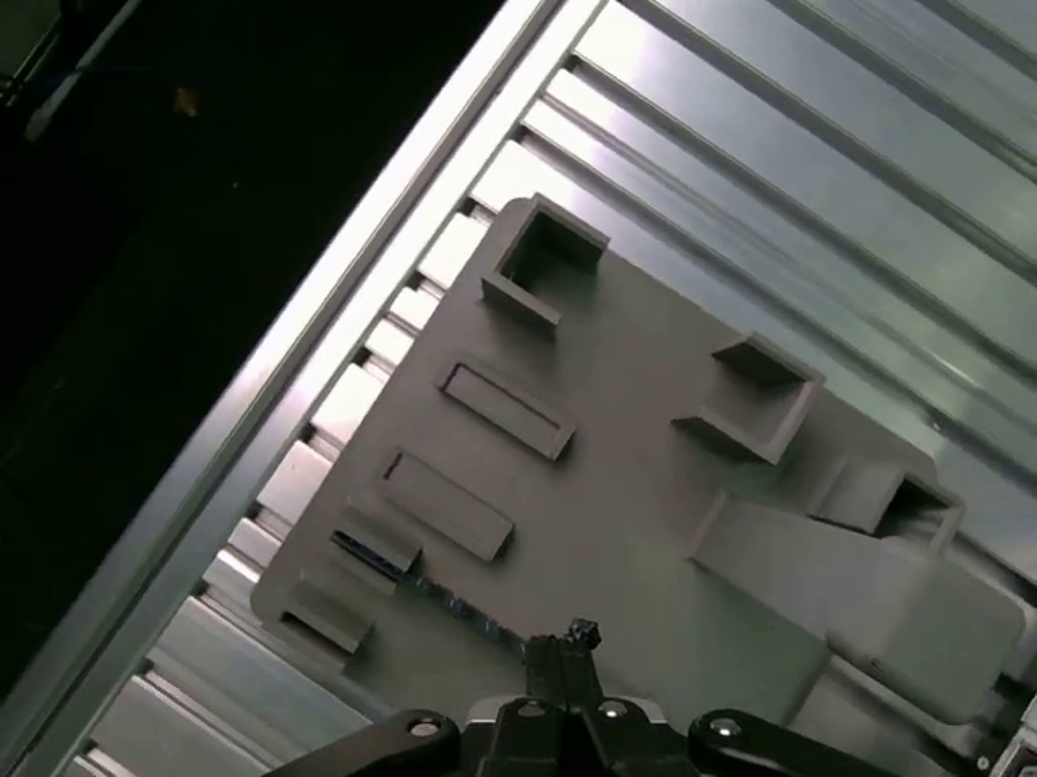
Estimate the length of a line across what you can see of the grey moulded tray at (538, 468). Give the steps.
Real size ≈ 21.8 cm
Edges: (379, 396), (818, 675)
Size in the image = √((818 - 379)² + (675 - 396)²) = 520 px
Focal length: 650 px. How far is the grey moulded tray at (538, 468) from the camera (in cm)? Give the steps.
Depth = focal length · real size / size in the image = 650 · 21.8 / 520 = 27.2 cm
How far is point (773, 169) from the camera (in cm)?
28.0
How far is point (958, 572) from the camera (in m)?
0.13
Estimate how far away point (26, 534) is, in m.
1.05
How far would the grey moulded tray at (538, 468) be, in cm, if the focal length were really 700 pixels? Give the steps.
Depth = focal length · real size / size in the image = 700 · 21.8 / 520 = 29.3 cm
